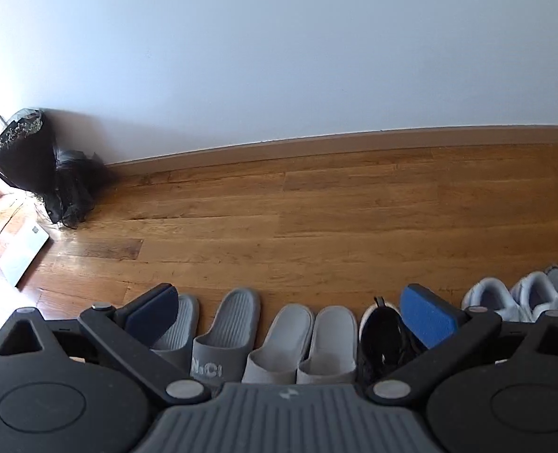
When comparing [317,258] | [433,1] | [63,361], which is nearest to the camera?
[63,361]

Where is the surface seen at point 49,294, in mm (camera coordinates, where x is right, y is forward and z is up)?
(-713, 903, -222)

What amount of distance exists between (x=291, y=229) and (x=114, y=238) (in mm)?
529

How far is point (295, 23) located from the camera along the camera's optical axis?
1.947 ft

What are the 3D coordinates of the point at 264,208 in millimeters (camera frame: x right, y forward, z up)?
(-35, 827, 43)

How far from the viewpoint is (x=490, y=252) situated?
613mm

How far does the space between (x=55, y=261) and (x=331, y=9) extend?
1079 mm

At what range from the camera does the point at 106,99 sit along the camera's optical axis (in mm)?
846

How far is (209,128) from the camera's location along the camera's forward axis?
867 millimetres

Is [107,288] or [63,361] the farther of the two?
[107,288]

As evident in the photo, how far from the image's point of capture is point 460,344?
0.071m

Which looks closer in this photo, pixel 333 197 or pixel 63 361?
pixel 63 361

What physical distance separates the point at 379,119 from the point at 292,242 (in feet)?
1.111

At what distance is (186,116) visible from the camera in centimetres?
85.0

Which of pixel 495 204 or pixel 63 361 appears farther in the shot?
pixel 495 204

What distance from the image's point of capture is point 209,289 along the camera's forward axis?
2.425 feet

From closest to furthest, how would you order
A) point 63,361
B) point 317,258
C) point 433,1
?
point 63,361 < point 433,1 < point 317,258

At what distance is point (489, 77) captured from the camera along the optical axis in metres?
0.581

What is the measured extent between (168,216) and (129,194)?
224 millimetres

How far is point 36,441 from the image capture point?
0.129ft

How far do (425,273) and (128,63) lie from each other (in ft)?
2.706

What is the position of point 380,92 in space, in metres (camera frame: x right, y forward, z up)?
(0.216, 0.685, 0.285)

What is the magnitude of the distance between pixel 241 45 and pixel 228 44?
1.08 inches
